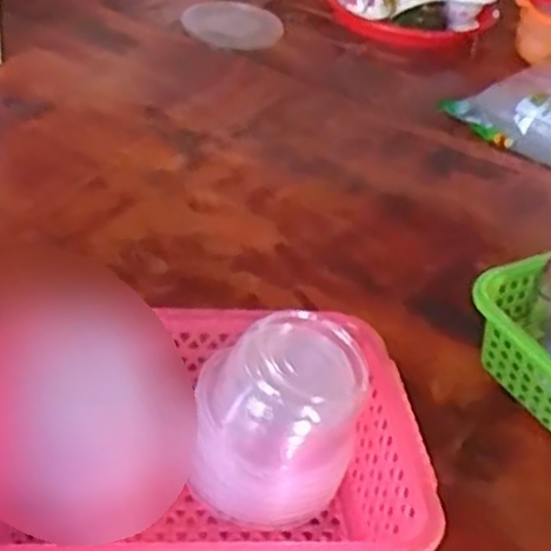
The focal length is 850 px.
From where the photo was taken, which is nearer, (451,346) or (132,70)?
(451,346)

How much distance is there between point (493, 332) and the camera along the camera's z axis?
0.704 m

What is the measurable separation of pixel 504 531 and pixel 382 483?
0.371 ft

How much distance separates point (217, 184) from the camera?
963mm

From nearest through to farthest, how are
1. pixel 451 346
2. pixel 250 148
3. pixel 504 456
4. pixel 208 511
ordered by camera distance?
pixel 208 511
pixel 504 456
pixel 451 346
pixel 250 148

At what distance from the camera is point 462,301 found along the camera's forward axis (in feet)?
2.867

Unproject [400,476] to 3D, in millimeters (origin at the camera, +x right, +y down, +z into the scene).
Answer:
(82, 133, 565)

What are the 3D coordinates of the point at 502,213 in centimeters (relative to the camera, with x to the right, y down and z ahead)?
(24.6, -6.5, 99.0)

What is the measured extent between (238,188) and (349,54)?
0.441 m

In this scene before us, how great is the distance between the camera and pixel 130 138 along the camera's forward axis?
1.022 meters

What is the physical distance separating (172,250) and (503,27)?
2.450ft

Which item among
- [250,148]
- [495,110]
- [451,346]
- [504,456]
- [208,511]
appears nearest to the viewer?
[208,511]

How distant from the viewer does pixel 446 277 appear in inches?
34.58

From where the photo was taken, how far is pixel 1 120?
988 mm

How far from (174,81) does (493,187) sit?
42.8cm

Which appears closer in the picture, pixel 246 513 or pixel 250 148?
pixel 246 513

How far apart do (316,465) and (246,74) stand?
0.714m

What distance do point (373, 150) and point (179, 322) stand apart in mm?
517

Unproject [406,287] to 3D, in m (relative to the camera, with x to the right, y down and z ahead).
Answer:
(0.129, 0.014, 0.880)

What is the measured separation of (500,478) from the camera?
664 millimetres

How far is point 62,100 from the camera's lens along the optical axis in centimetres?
103.1

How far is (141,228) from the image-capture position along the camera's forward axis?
35.13 inches
